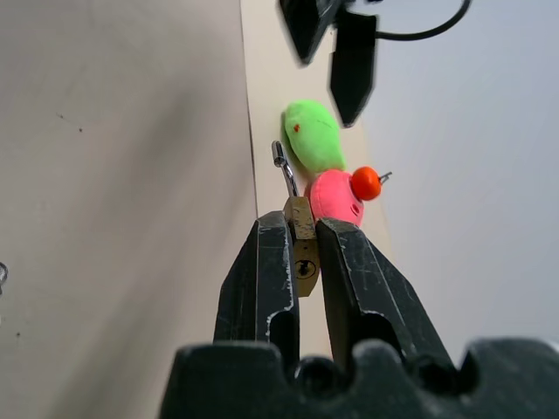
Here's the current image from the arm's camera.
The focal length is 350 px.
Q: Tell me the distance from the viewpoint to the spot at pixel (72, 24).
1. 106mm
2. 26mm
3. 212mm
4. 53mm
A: 3.
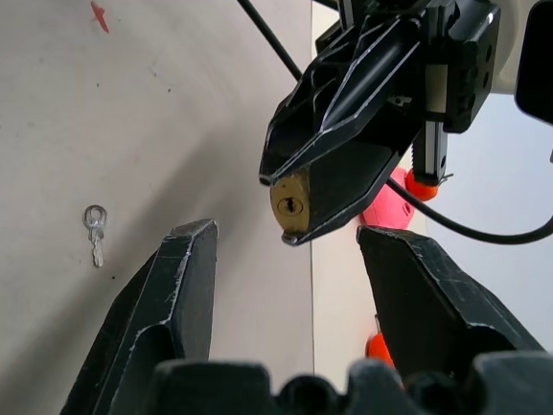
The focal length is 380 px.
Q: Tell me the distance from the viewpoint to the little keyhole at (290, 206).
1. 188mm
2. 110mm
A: 2.
